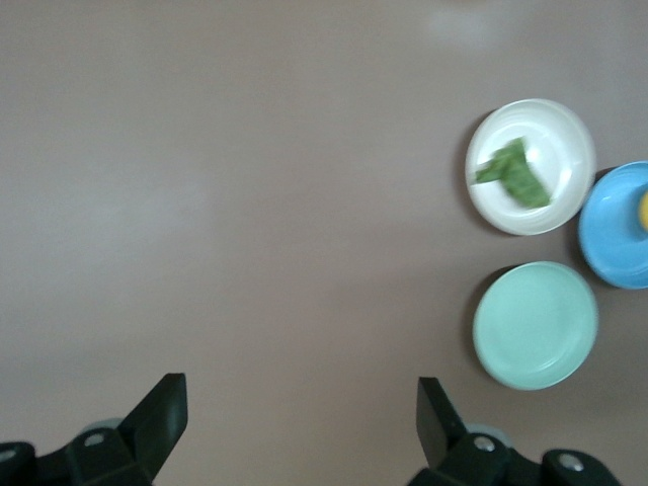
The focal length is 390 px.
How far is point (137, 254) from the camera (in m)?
0.549
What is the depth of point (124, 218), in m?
0.544
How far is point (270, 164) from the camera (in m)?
0.560
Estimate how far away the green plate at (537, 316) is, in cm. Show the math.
True span ≈ 20.5 cm
Edges: (489, 372), (582, 278)
Span in pixels = √((582 − 489)² + (372 − 278)²) = 132 px
Depth = focal length × true span / span in pixels = 390 × 20.5 / 132 = 60.6 cm
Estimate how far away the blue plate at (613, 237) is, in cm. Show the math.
True span ≈ 17.6 cm
Edges: (613, 170), (613, 285)
Span in pixels = 285 − 170 = 115 px
Depth = focal length × true span / span in pixels = 390 × 17.6 / 115 = 59.7 cm
